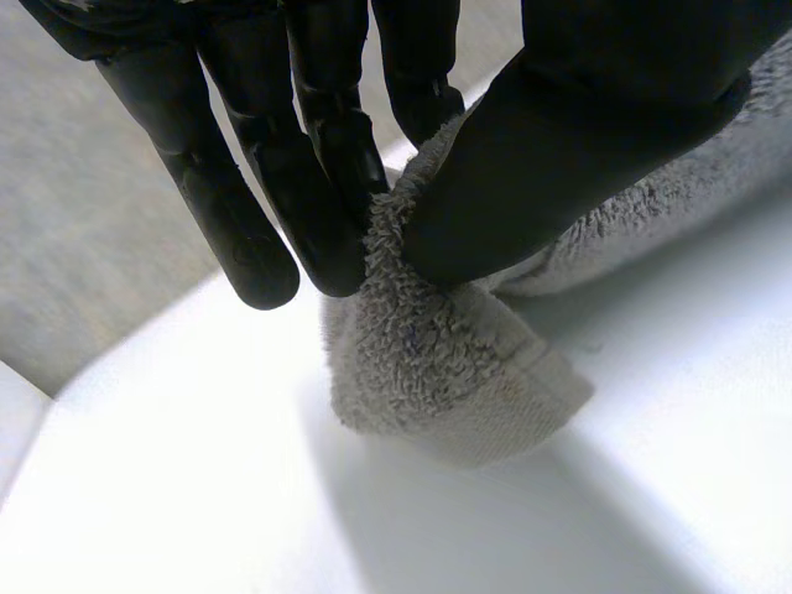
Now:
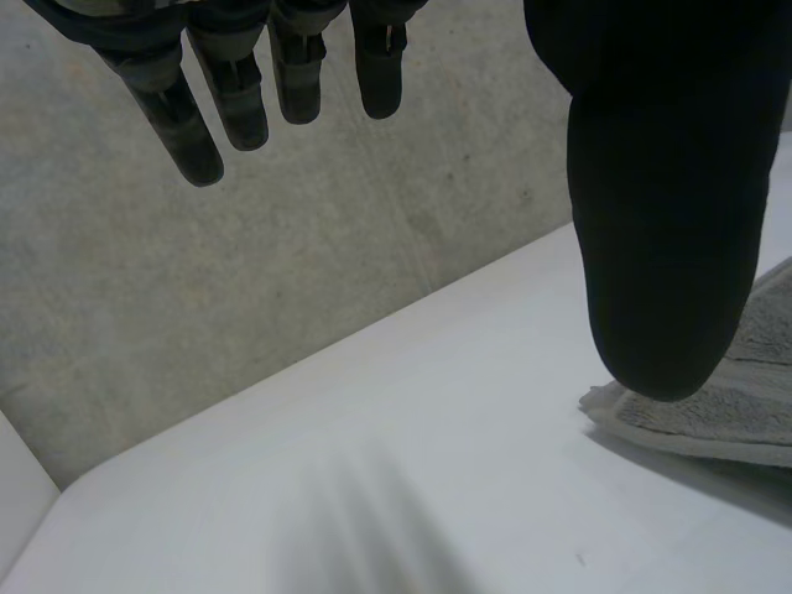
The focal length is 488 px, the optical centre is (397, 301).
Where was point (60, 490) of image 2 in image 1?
[50, 397]
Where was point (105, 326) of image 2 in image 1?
[44, 203]
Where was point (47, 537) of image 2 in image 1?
[45, 447]
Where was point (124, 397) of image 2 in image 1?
[94, 287]
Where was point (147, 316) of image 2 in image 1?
[93, 184]
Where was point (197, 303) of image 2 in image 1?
[152, 161]
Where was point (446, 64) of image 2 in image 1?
out of view
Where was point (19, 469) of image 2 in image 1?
out of view
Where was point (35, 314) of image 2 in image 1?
out of view
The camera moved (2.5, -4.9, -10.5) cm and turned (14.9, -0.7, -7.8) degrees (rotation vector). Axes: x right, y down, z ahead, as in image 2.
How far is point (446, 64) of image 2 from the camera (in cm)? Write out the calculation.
Same point in image 1: out of view, so can't triangulate
Estimated depth ≈ 71.1 cm
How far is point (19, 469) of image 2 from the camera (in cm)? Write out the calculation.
Same point in image 1: out of view, so can't triangulate
Estimated depth ≈ 56.8 cm
